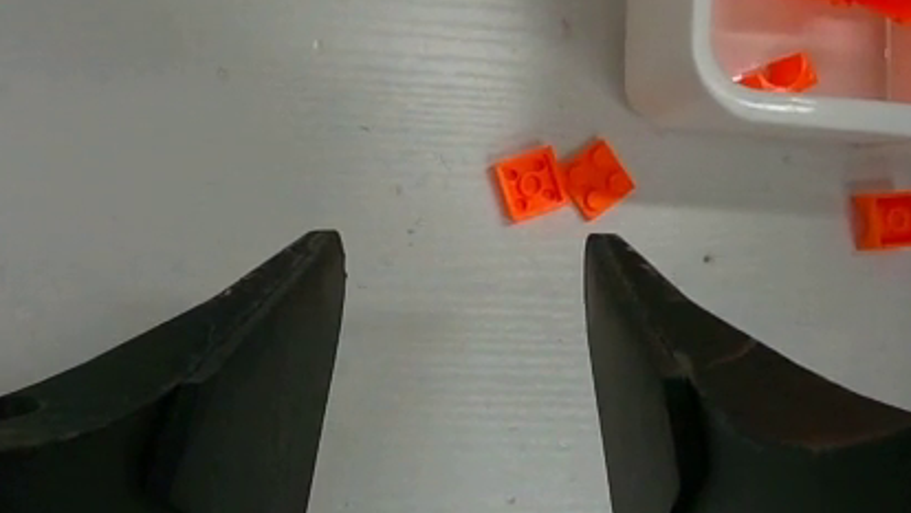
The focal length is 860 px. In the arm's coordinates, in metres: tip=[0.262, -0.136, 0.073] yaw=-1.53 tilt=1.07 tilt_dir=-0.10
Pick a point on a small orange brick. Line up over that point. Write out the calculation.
Small orange brick: pixel (887, 216)
Spot straight below the gripper: (420, 265)
Error right in the image ≈ 0.130 m
Error up in the image ≈ 0.013 m
Image right, in the arm's axes = (cos(yaw), sin(yaw)) = (cos(-1.53), sin(-1.53)) = (0.041, -0.999)
Image up, in the arm's axes = (-sin(yaw), cos(yaw)) = (0.999, 0.041)
Move = error right × image right + error up × image up = 0.130 × (0.041, -0.999) + 0.013 × (0.999, 0.041) = (0.018, -0.129) m
Target = tip + move = (0.262, -0.136) + (0.018, -0.129) = (0.280, -0.265) m
Length of the move = √(0.018² + (-0.129)²) = 0.130 m
Already lined up (within 0.02 m)? 0.130 ≥ 0.02, so no
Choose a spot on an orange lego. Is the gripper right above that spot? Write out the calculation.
Orange lego: pixel (595, 172)
Spot straight below the gripper: (420, 265)
Error right in the image ≈ 0.045 m
Error up in the image ≈ 0.023 m
Image right, in the arm's axes = (cos(yaw), sin(yaw)) = (cos(-1.53), sin(-1.53)) = (0.041, -0.999)
Image up, in the arm's axes = (-sin(yaw), cos(yaw)) = (0.999, 0.041)
Move = error right × image right + error up × image up = 0.045 × (0.041, -0.999) + 0.023 × (0.999, 0.041) = (0.025, -0.044) m
Target = tip + move = (0.262, -0.136) + (0.025, -0.044) = (0.287, -0.180) m
Length of the move = √(0.025² + (-0.044)²) = 0.051 m
Lined up (within 0.02 m)? 0.051 ≥ 0.02, so no
